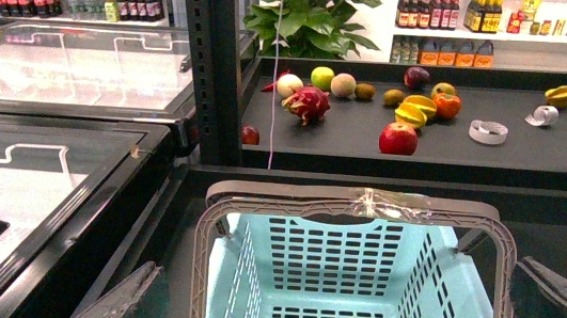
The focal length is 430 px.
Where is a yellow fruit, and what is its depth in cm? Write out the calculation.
Location: (425, 104)
Edge pixels: (410, 96), (436, 113)
Span in the image = √((436 − 410)² + (113 − 96)²) = 31 px
Actual span ≈ 9.4 cm
Distance = focal length × actual span ÷ span in the image = 430 × 9.4 ÷ 31 = 130.4 cm
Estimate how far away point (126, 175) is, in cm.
71.0
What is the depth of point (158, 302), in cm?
9.1
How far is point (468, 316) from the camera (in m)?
0.434
